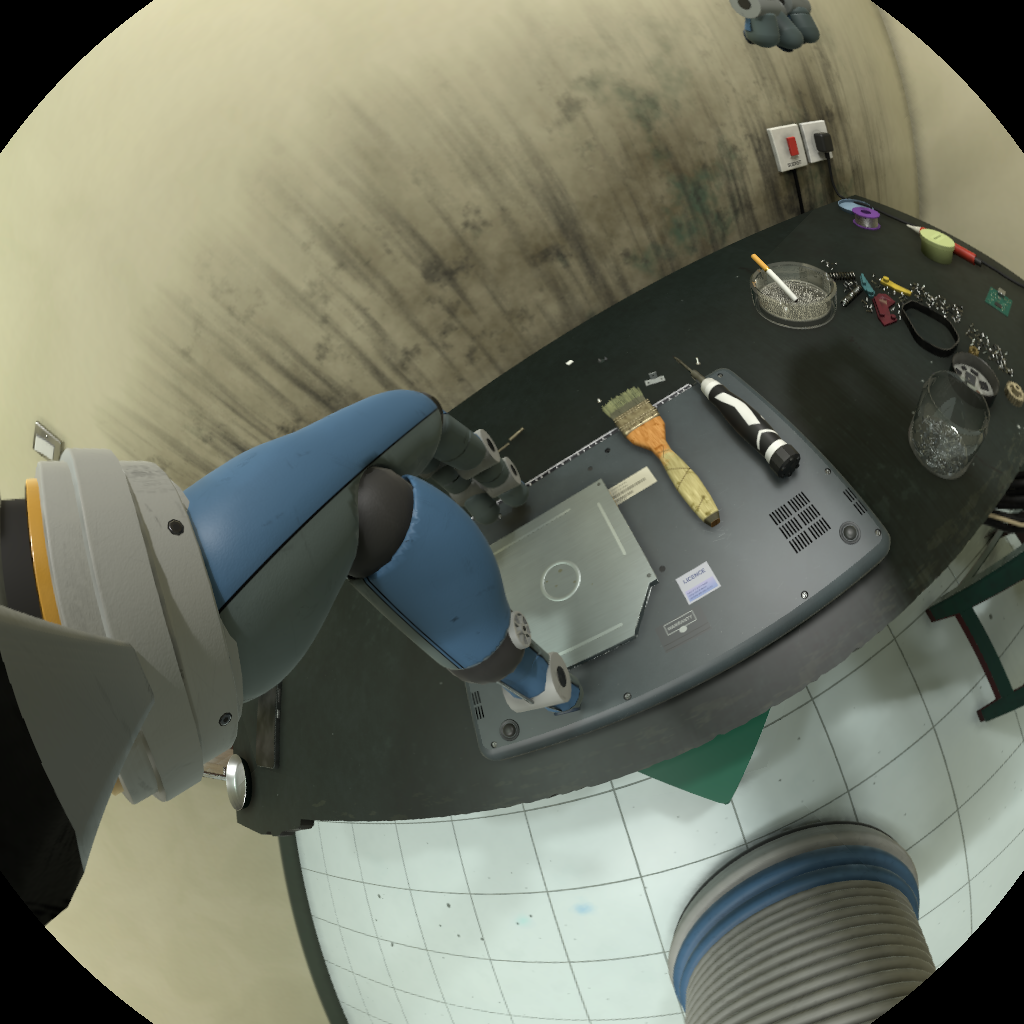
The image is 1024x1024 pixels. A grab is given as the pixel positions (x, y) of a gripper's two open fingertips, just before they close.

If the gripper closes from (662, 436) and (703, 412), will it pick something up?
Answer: No

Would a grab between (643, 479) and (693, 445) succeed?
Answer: Yes

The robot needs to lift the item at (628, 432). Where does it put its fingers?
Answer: [[639, 465], [684, 440]]

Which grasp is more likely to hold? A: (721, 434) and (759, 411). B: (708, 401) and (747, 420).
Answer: A

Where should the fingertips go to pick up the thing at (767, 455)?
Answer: [[726, 452], [776, 418]]

